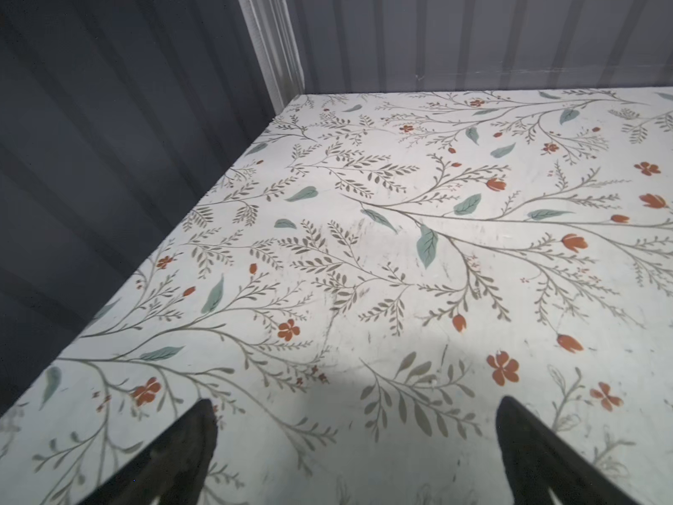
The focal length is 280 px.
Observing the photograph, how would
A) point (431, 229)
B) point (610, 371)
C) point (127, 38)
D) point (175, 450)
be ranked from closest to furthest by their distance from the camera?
point (175, 450)
point (610, 371)
point (431, 229)
point (127, 38)

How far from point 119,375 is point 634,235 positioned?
1.158 feet

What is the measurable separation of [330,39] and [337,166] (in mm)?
239

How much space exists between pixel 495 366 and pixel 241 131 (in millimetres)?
410

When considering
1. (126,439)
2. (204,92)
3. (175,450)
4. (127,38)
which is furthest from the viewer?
(204,92)

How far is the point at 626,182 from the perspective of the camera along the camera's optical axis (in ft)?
0.685

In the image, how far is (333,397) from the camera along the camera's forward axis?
156 millimetres

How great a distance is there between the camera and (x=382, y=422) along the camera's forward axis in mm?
144

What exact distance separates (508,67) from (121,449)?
1.689ft

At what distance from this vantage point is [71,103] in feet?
0.791

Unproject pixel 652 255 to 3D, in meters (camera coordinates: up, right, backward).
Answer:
(-0.002, 0.203, -0.168)

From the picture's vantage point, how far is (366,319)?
0.597 ft

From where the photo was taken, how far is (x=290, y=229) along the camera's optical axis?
0.250 meters

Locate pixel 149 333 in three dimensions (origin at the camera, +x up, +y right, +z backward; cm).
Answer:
(-5.3, -13.1, -21.0)

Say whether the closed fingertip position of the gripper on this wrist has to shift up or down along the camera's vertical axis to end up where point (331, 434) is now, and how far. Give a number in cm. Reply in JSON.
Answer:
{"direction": "down", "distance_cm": 3.6}

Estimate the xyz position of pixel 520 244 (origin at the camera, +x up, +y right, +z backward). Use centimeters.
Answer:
(0.5, 13.1, -19.3)

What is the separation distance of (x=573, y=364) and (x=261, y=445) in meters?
0.168

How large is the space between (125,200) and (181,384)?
0.641 ft

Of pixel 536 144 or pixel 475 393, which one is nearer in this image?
pixel 475 393

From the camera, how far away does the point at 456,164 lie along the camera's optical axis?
10.38 inches

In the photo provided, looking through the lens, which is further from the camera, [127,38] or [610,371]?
[127,38]

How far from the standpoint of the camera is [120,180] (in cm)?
28.2

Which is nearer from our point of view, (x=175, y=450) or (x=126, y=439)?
(x=175, y=450)

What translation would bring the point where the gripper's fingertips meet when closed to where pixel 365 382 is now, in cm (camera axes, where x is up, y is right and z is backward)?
(-1.7, 1.1, -6.4)

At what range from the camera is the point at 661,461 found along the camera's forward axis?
0.365 ft

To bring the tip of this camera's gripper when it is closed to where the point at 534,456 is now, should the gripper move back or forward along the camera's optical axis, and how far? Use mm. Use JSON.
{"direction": "back", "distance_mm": 23}

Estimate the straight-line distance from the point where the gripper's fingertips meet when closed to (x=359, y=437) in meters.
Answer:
0.060
